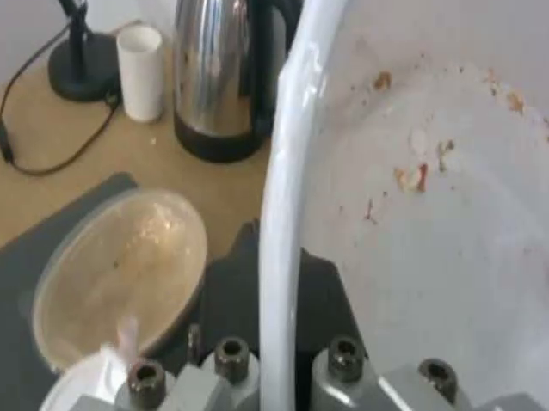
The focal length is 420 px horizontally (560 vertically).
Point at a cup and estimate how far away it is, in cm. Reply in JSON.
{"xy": [138, 41], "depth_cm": 67.8}
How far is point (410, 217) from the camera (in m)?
0.182
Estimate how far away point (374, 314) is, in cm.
18.4
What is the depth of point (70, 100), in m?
0.730
